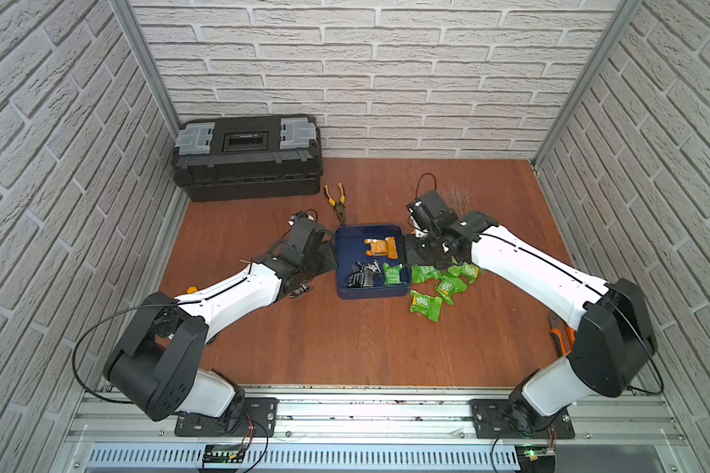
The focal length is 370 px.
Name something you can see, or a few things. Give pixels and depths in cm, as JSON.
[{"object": "green cookie packet front", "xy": [448, 286], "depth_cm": 92.7}, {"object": "yellow handled needle-nose pliers", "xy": [339, 205], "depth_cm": 110.3}, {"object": "aluminium base rail", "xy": [320, 443], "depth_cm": 73.3}, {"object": "small green cookie packet", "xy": [393, 274], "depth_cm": 94.2}, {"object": "black toolbox grey latches", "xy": [256, 156], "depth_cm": 99.9}]
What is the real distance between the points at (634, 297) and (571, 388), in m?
0.184
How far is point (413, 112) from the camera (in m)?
1.134
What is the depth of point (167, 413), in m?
0.445
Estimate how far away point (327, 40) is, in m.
0.951
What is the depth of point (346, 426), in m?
0.752
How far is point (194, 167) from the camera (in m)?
0.989
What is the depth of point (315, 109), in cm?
112.0
